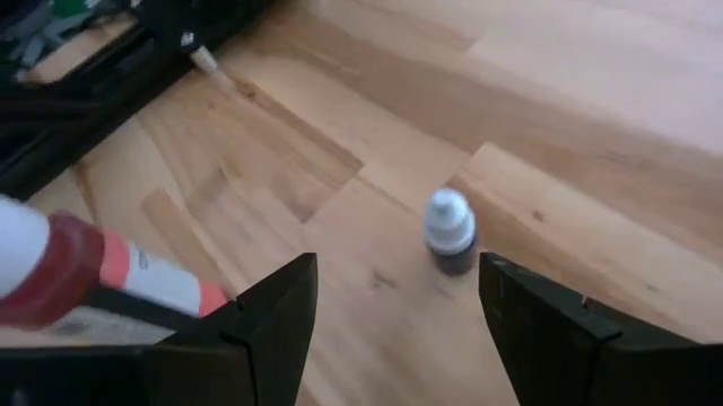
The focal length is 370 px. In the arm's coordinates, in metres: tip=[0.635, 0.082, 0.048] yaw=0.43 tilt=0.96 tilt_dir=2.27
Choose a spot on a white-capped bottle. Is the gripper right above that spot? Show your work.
White-capped bottle: at (450, 232)
Going straight down, the gripper lands at: (432, 304)
Error right in the image ≈ 0.014 m
Error up in the image ≈ 0.011 m
Image right, in the arm's axes = (cos(yaw), sin(yaw)) = (cos(0.43), sin(0.43)) = (0.909, 0.417)
Image up, in the arm's axes = (-sin(yaw), cos(yaw)) = (-0.417, 0.909)
Move = error right × image right + error up × image up = 0.014 × (0.909, 0.417) + 0.011 × (-0.417, 0.909) = (0.008, 0.016) m
New position = tip + move = (0.635, 0.082) + (0.008, 0.016) = (0.643, 0.098) m
Length of the move = √(0.008² + 0.016²) = 0.018 m
Lined up (within 0.02 m)? 0.018 < 0.02, so yes
